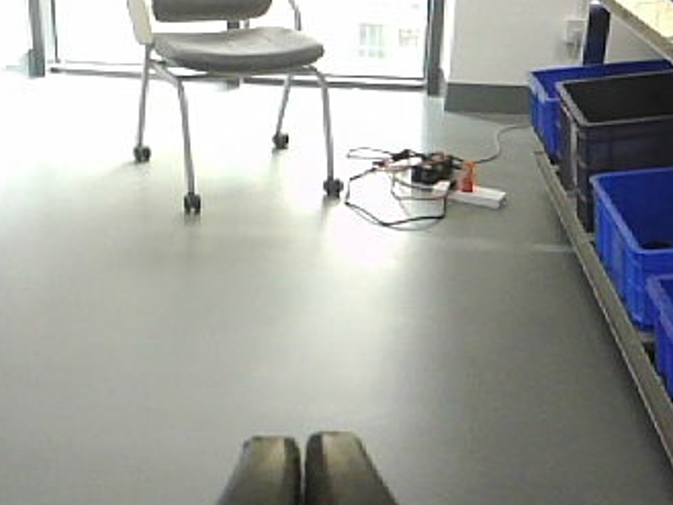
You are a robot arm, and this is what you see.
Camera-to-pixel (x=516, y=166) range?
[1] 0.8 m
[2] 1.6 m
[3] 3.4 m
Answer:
[3]
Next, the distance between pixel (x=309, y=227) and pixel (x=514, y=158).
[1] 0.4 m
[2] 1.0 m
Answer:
[2]
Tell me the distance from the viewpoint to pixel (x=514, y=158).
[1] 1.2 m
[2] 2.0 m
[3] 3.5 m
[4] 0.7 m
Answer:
[3]
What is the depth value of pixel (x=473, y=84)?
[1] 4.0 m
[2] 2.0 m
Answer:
[1]
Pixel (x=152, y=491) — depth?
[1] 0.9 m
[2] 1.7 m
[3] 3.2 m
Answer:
[2]
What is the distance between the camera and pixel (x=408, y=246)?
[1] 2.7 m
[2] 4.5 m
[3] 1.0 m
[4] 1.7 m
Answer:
[1]
